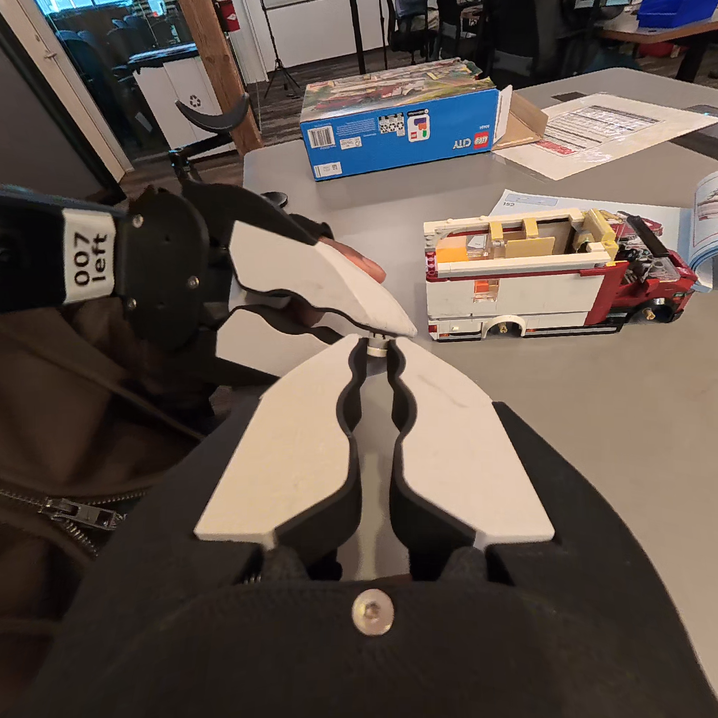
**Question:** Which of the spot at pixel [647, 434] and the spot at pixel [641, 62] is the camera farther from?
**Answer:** The spot at pixel [641, 62].

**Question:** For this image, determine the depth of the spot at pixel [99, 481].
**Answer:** Roughly 19.5cm.

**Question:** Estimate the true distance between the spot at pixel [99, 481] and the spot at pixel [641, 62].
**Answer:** Roughly 552.1cm.

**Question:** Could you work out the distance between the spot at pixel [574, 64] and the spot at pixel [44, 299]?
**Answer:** Roughly 250.8cm.

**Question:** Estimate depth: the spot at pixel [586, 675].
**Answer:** Roughly 4.2cm.

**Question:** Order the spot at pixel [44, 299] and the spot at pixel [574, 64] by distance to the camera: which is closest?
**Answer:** The spot at pixel [44, 299].

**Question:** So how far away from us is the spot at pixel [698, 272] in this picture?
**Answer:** Roughly 27.1cm.

